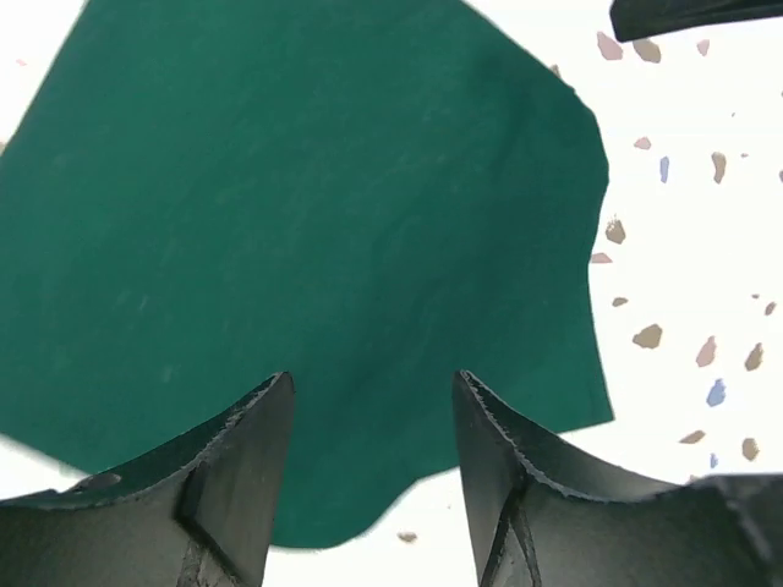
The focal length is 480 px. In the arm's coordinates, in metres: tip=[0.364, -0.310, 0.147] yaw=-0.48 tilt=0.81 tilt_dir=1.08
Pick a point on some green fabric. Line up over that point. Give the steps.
Green fabric: at (344, 195)
Spot straight below the gripper: (376, 345)
Offset right in the picture ≈ -0.014 m
Offset up in the picture ≈ 0.068 m
Picture right, in the arm's axes = (cos(yaw), sin(yaw)) = (cos(-0.48), sin(-0.48)) = (0.887, -0.462)
Picture up, in the arm's axes = (-sin(yaw), cos(yaw)) = (0.462, 0.887)
Move = offset right · picture right + offset up · picture up = -0.014 · (0.887, -0.462) + 0.068 · (0.462, 0.887) = (0.019, 0.067) m
New position = tip + move = (0.364, -0.310) + (0.019, 0.067) = (0.383, -0.243) m
Distance to move = √(0.019² + 0.067²) = 0.070 m
Lined up before moving (within 0.02 m)? 0.070 ≥ 0.02, so no
